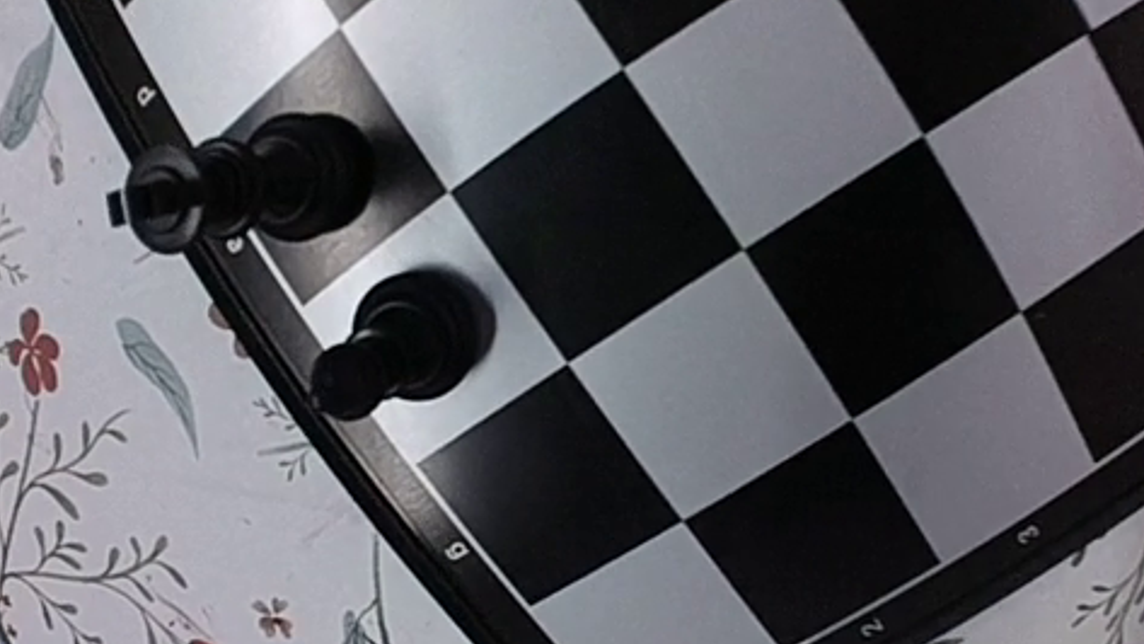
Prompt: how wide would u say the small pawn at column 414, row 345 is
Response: 1.8 centimetres

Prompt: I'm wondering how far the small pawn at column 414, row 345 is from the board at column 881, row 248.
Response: 6.9 centimetres

